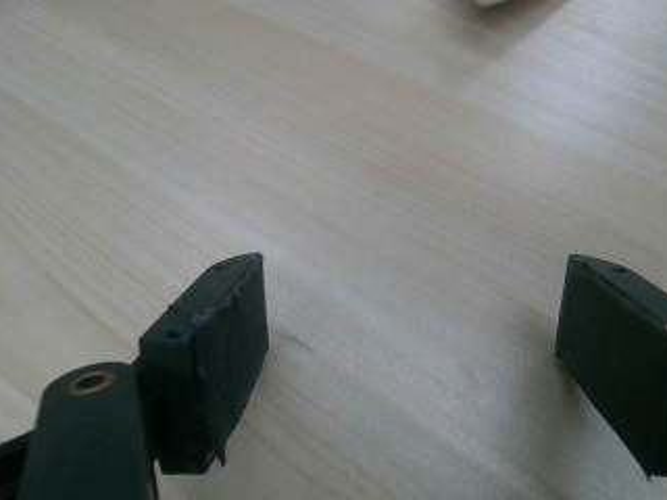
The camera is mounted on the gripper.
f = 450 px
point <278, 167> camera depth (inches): 5.4
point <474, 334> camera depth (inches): 4.2
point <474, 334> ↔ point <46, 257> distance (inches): 4.5
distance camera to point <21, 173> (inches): 5.6
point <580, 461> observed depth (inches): 3.6
